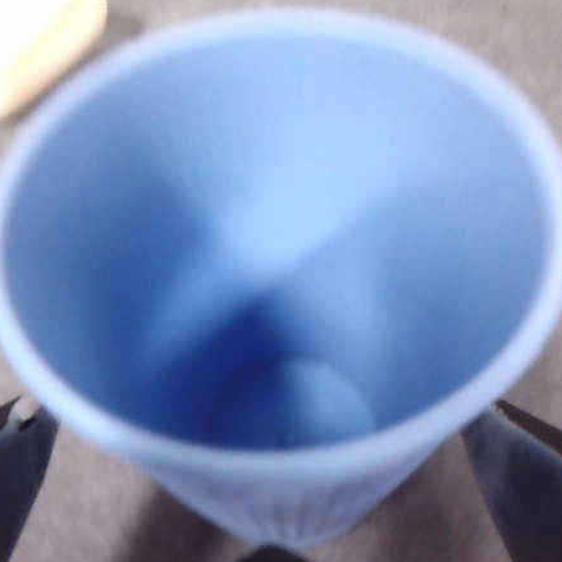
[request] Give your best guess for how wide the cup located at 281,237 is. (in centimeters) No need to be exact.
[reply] 8 cm
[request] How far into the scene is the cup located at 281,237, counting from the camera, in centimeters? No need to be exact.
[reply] 14 cm
